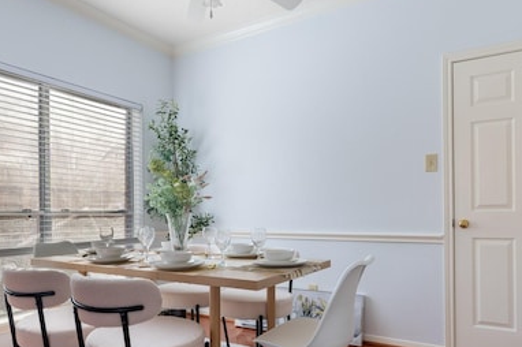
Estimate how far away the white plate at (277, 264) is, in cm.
180.6
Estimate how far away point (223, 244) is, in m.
2.059
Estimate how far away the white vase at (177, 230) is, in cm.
219.3
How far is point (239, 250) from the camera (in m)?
2.213
